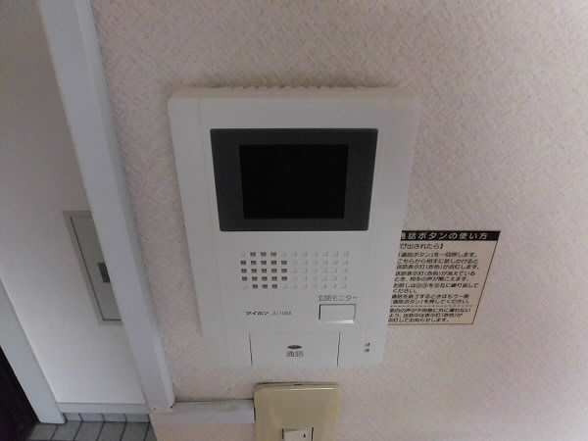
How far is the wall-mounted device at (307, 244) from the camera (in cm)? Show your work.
Edges: (292, 88), (292, 367)
True span ≈ 16.4 cm
Apparent span = 367 - 88 = 279 px
Focal length ≈ 410 px
Depth = focal length · true span / apparent span = 410 · 16.4 / 279 = 24.1 cm
